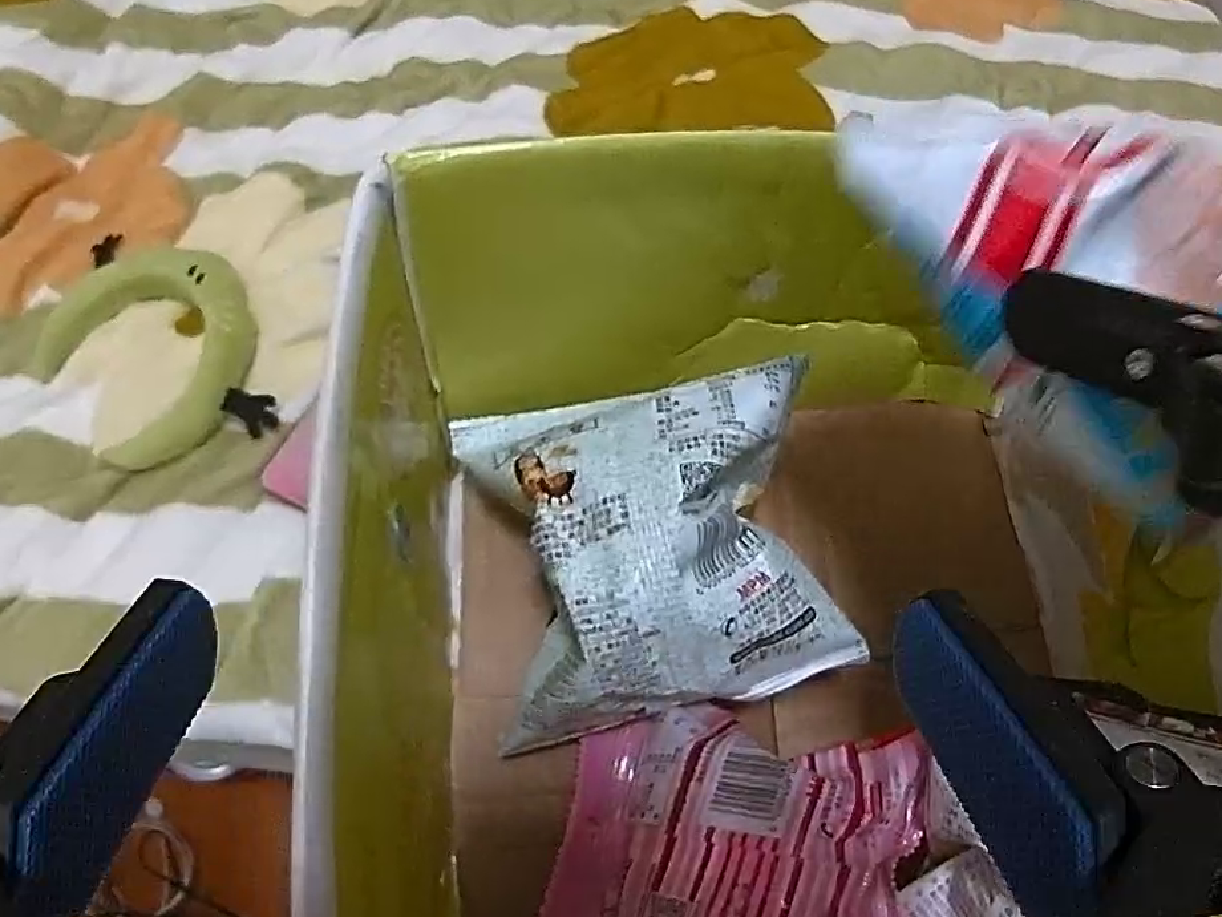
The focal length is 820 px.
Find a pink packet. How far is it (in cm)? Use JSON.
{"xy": [716, 869], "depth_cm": 18.6}
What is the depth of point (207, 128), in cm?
67.8
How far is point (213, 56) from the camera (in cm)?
73.1
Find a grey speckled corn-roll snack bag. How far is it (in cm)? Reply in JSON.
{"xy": [679, 600], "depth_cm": 21.8}
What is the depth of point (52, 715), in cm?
7.2
